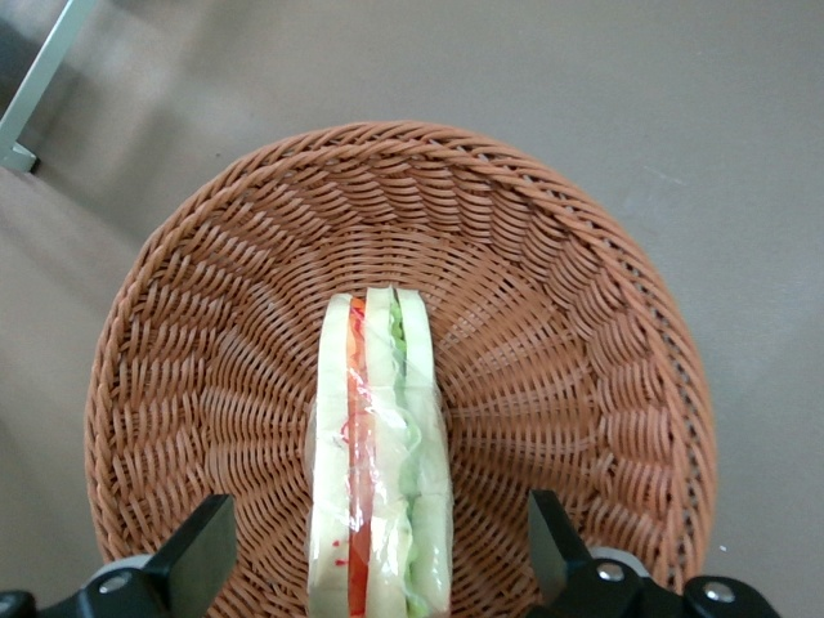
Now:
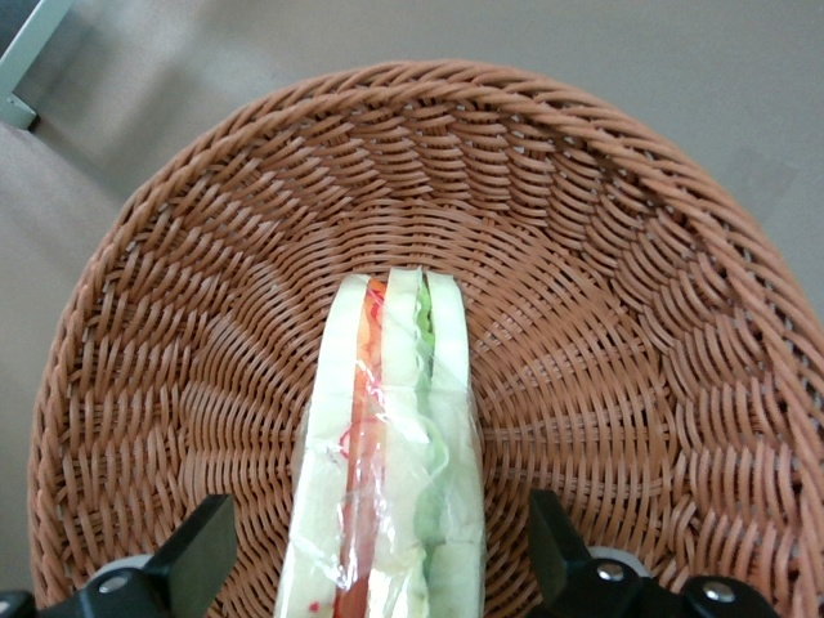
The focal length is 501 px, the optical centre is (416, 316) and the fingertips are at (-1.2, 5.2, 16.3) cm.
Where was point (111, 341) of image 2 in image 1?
[140, 361]
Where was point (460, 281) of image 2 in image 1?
[424, 293]
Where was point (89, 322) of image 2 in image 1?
[122, 347]
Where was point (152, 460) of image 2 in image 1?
[182, 454]
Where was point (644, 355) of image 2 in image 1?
[572, 343]
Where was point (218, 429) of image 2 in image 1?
[235, 424]
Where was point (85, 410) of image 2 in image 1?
[125, 418]
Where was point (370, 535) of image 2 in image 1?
[369, 494]
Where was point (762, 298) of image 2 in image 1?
[643, 303]
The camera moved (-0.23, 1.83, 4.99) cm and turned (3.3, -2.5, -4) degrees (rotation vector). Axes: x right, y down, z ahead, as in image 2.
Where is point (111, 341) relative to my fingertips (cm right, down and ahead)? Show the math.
Same point in image 1: (140, 361)
Lens distortion: small
Without the rotation = (140, 361) rotated by (-3.3, 2.5, 4) degrees = (163, 371)
Parallax in x = 163 - 111 = 52 px
Pixels from centre = 163 - 416 = -253 px
Depth = (focal length * move right - pixels from centre * move ahead) / parallax = (501 * (-0.23) - (-253) * 4.99) / 52 = (-115.23 - (-1262.47)) / 52 = 1147.24 / 52 = 22.1 cm
Right of the camera = (x - centre x) * depth / focal length = (111 - 416) * 22.1 / 501 = -13.5 cm
Down from the camera = (y - centre y) * depth / focal length = (341 - 316) * 22.1 / 501 = 1.1 cm
Offset = (right, down, depth) - fingertips = (-13.5, 1.1, 22.1) - (-1.2, 5.2, 16.3) = (-12.3, -4.1, 5.8) cm
If I closed now, would that point be between the fingertips? no
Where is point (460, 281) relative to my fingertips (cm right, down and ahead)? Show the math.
Same point in image 1: (424, 293)
Lens distortion: small
Without the rotation = (424, 293) rotated by (-3.3, 2.5, 4) degrees = (446, 323)
Parallax in y = 323 - 281 = 42 px
Pixels from centre = 323 - 316 = 7 px
Depth = (focal length * move down - pixels from centre * move ahead) / parallax = (501 * 1.83 - 7 * 4.99) / 42 = (916.83 - 34.93) / 42 = 881.9 / 42 = 21.0 cm
Right of the camera = (x - centre x) * depth / focal length = (460 - 416) * 21.0 / 501 = 1.8 cm
Down from the camera = (y - centre y) * depth / focal length = (281 - 316) * 21.0 / 501 = -1.5 cm
Offset = (right, down, depth) - fingertips = (1.8, -1.5, 21.0) - (-1.2, 5.2, 16.3) = (3.0, -6.7, 4.7) cm
If I closed now, would that point be between the fingertips? no
